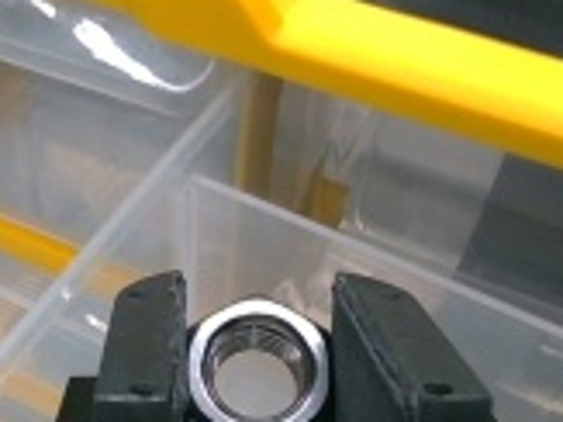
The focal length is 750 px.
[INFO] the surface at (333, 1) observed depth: 134 mm
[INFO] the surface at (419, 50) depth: 127 mm
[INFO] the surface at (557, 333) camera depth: 111 mm
